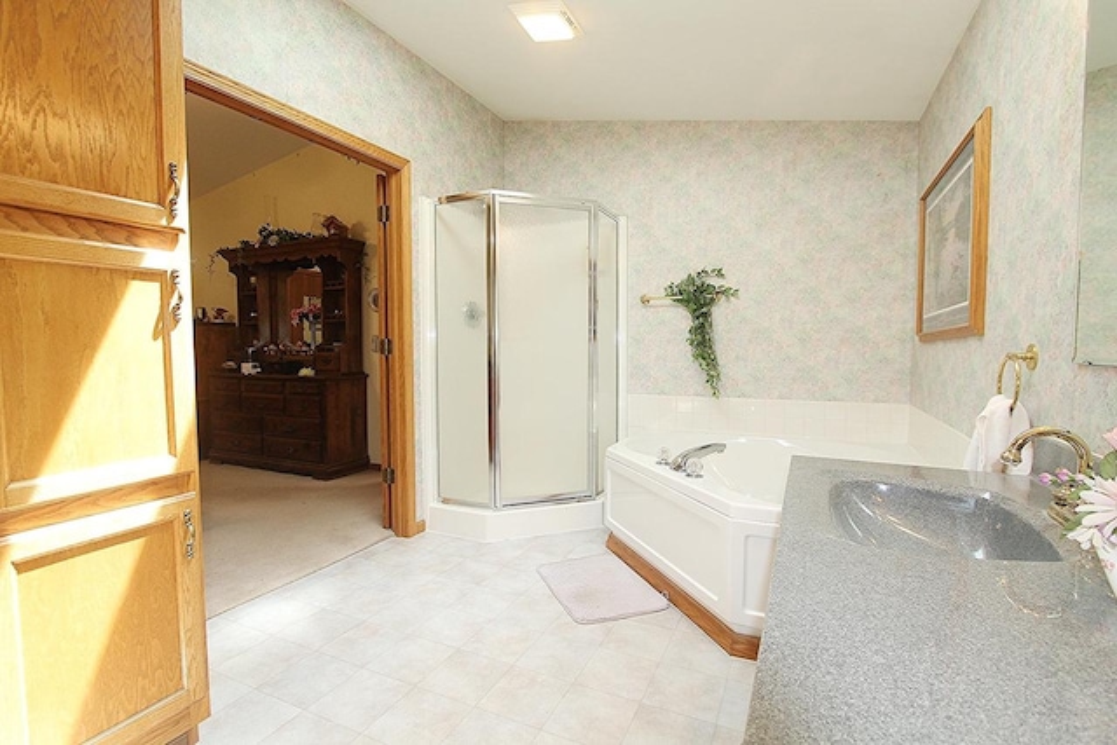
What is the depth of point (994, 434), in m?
1.640
